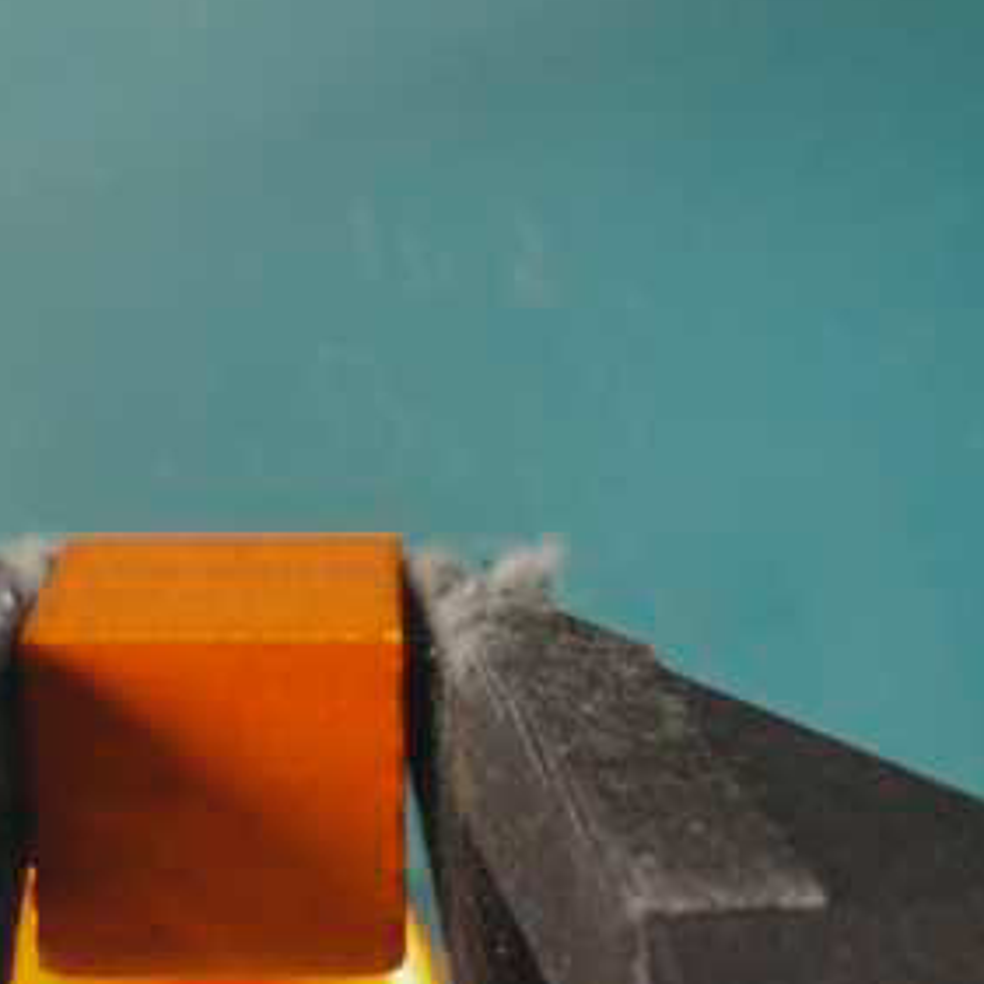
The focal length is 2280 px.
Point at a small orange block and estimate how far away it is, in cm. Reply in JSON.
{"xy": [211, 677], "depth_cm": 14.5}
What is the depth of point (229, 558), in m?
0.16
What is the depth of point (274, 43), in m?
0.35
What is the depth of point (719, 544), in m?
0.33
